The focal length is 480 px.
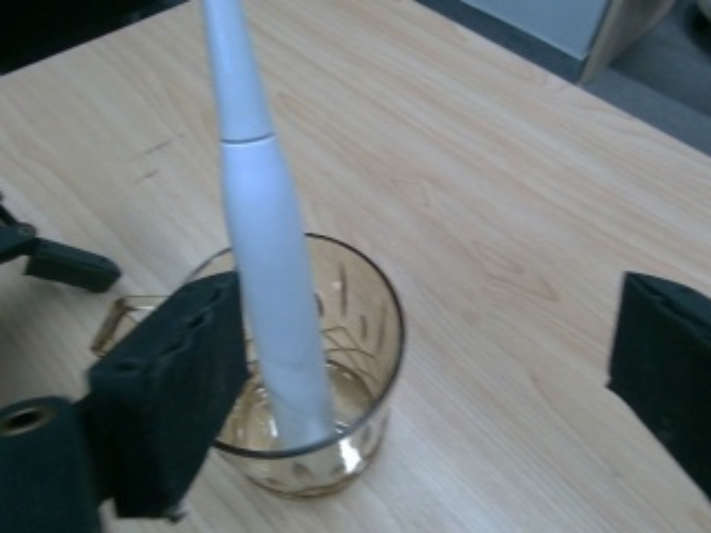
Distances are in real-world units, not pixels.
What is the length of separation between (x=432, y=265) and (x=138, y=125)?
235 mm

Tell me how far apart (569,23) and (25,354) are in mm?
1424

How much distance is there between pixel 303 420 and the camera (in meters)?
0.182

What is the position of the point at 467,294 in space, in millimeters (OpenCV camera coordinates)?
(65, 16, 274)

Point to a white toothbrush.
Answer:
(267, 245)

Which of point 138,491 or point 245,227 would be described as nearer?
point 138,491

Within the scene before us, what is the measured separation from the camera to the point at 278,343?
0.166 metres

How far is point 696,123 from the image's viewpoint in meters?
1.224

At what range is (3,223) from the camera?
246mm

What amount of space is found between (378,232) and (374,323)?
0.116 meters

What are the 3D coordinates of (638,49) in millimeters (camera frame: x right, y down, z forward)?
(865, -661, 1408)

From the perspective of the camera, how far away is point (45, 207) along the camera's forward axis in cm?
31.3

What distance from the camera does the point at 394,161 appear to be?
0.335 metres

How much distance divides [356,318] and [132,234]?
170 mm

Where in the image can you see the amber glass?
[347, 389]

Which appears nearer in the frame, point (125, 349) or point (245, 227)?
point (125, 349)

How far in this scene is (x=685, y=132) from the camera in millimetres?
1207

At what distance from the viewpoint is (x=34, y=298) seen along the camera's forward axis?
10.87 inches

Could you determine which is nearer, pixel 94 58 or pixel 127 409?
pixel 127 409
